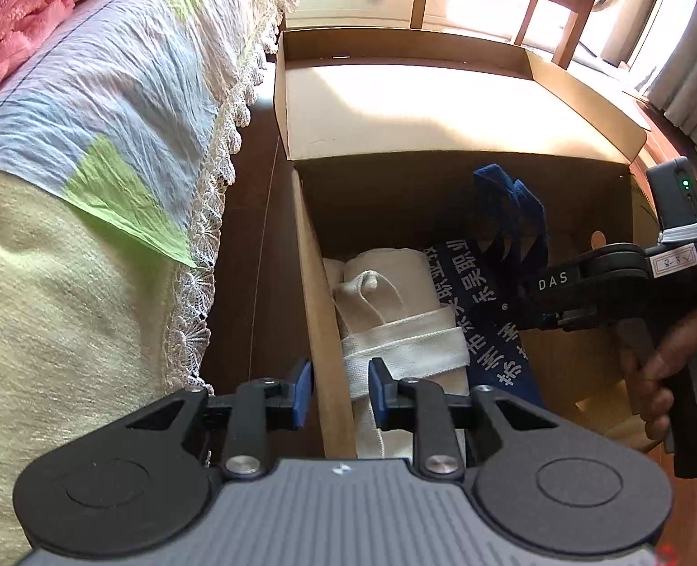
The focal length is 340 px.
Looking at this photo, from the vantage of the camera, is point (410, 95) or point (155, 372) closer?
point (155, 372)

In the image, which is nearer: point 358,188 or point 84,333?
point 84,333

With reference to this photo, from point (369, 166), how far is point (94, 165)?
0.15 metres

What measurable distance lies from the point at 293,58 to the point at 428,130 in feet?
0.63

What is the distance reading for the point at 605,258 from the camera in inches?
6.30

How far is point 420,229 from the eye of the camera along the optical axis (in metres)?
0.24

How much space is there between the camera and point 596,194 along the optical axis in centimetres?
23.9

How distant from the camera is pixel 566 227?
0.28 meters

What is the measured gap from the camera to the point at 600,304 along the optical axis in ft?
0.55

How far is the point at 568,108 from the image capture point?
26.1 centimetres

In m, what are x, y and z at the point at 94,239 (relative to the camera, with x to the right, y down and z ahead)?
(-0.125, -0.022, 0.128)

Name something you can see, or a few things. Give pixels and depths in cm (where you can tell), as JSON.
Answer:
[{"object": "rolled cream bag", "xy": [398, 318], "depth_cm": 19.3}, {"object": "yellow blanket", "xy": [49, 318]}]

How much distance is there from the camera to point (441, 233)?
0.25 metres

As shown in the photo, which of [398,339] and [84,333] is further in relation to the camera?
[398,339]

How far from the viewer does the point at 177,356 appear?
0.22 meters

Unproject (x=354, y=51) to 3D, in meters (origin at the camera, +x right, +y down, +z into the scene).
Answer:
(0.006, -0.247, 0.293)

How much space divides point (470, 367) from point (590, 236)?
0.22 m

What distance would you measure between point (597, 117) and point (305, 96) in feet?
0.93
